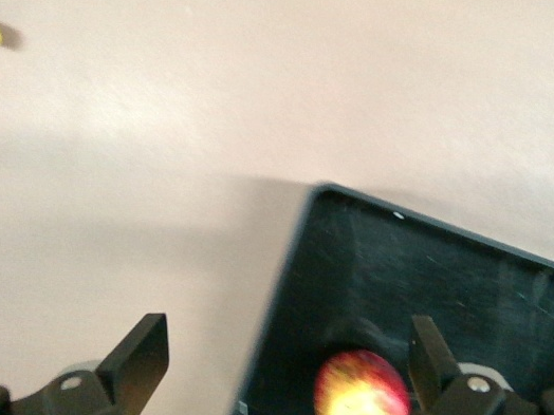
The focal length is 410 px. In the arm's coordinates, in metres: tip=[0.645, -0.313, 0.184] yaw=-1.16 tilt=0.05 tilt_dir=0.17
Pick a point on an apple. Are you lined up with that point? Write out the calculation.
Apple: pixel (361, 395)
Going straight down, the gripper lands at: (300, 246)
Error right in the image: about 0.043 m
Error up in the image: about -0.098 m
Image right, in the arm's axes = (cos(yaw), sin(yaw)) = (cos(-1.16), sin(-1.16)) = (0.399, -0.917)
Image up, in the arm's axes = (-sin(yaw), cos(yaw)) = (0.917, 0.399)
Move = error right * image right + error up * image up = 0.043 * (0.399, -0.917) + (-0.098) * (0.917, 0.399) = (-0.073, -0.079) m
Target = tip + move = (0.645, -0.313) + (-0.073, -0.079) = (0.572, -0.392) m
Length of the move = sqrt((-0.073)^2 + (-0.079)^2) = 0.108 m
Lined up (within 0.02 m)? 0.108 >= 0.02, so no
